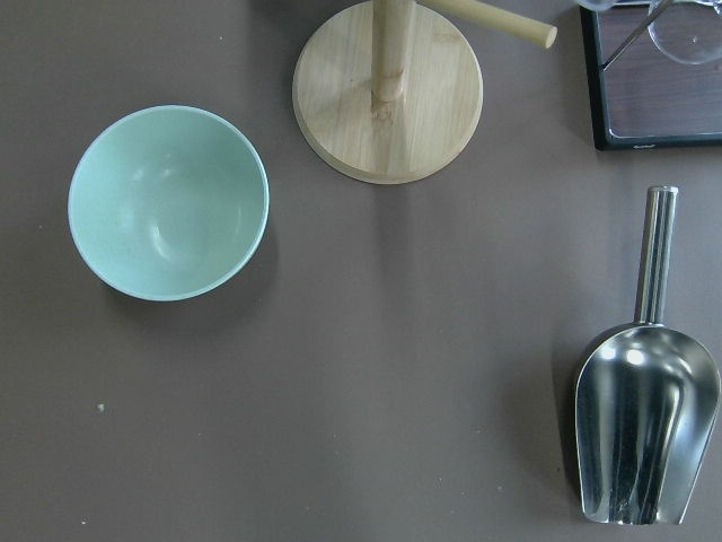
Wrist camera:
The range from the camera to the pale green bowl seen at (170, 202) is 15.5 in.
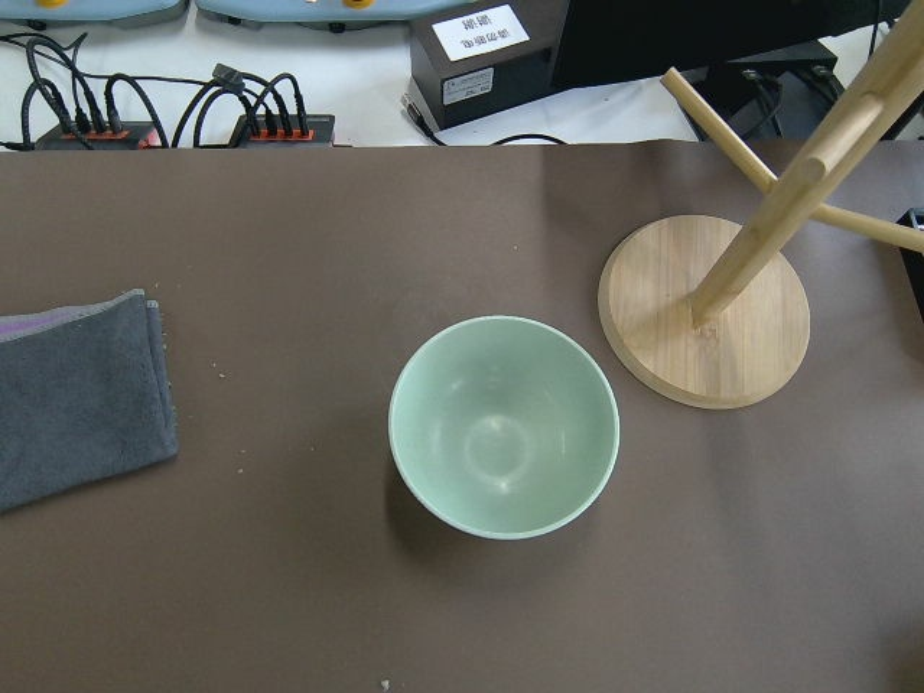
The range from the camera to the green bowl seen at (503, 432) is 16.9 in.
